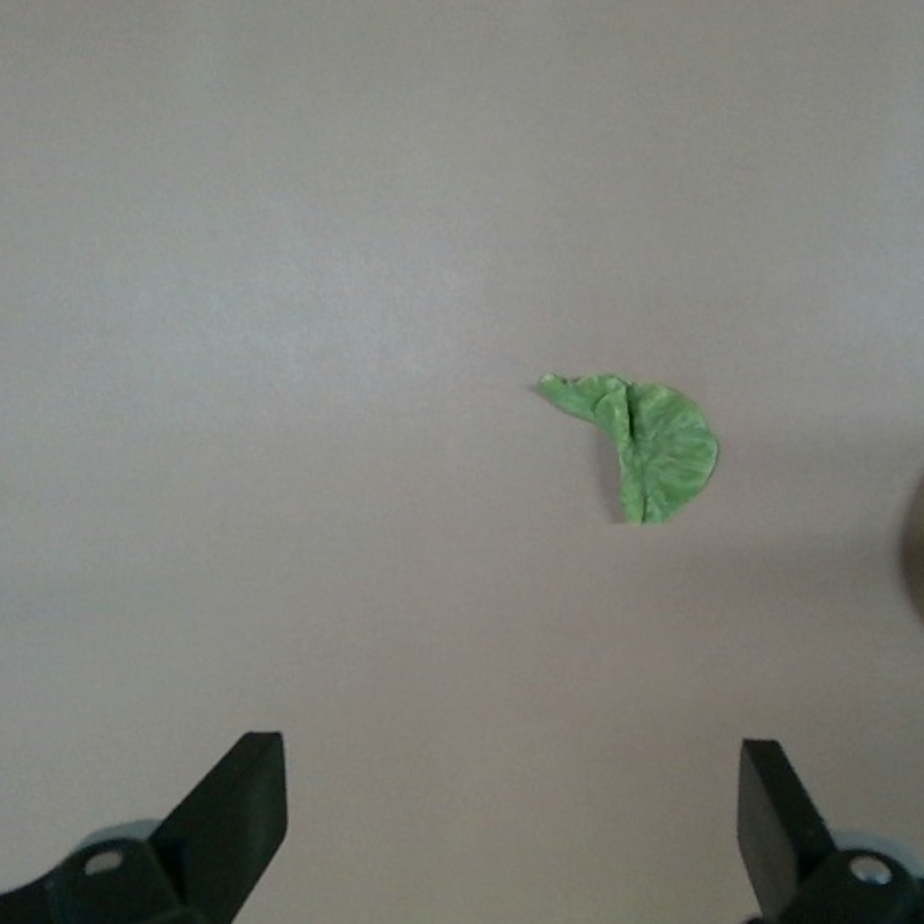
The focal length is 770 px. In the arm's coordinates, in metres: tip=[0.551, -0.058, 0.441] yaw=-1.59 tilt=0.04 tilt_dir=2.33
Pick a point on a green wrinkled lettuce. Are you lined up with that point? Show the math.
Green wrinkled lettuce: at (668, 449)
Spot straight below the gripper: (563, 500)
Error right in the image: about 0.081 m
Error up in the image: about 0.040 m
Image right, in the arm's axes = (cos(yaw), sin(yaw)) = (cos(-1.59), sin(-1.59)) = (-0.019, -1.000)
Image up, in the arm's axes = (-sin(yaw), cos(yaw)) = (1.000, -0.019)
Move = error right * image right + error up * image up = 0.081 * (-0.019, -1.000) + 0.040 * (1.000, -0.019) = (0.038, -0.082) m
Target = tip + move = (0.551, -0.058) + (0.038, -0.082) = (0.589, -0.140) m
Length of the move = sqrt(0.038^2 + (-0.082)^2) = 0.090 m
Lined up (within 0.02 m)? 0.090 >= 0.02, so no
